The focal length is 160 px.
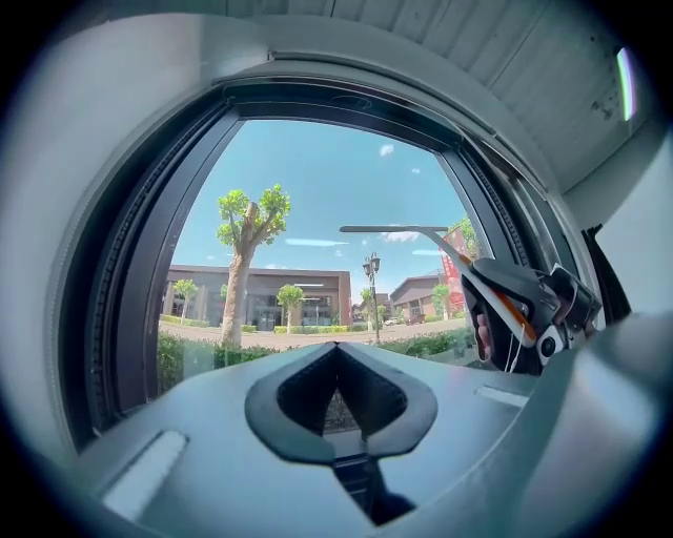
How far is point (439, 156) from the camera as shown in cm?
48.0

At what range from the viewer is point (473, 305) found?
144 mm

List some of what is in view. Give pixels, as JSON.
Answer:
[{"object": "squeegee blade", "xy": [394, 229]}]

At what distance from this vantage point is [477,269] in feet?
0.439

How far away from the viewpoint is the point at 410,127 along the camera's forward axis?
1.222 ft

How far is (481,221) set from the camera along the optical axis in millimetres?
363

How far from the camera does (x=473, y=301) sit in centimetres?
14.4
